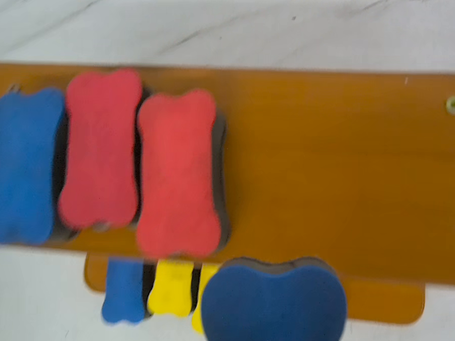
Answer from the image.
From end to end, how long is the red eraser @ (100, 194)? No need to be exact. Write numbers in words. -> seven centimetres
Jaw opening for the red eraser @ (100, 194)? No need to be exact. Write numbers in words. -> three centimetres
What's the depth of the blue eraser @ (19, 216) in this frame? No need to be exact. Write numbers in words. -> sixteen centimetres
Say the depth of the red eraser @ (100, 194). No need to be exact. Write numbers in words. -> sixteen centimetres
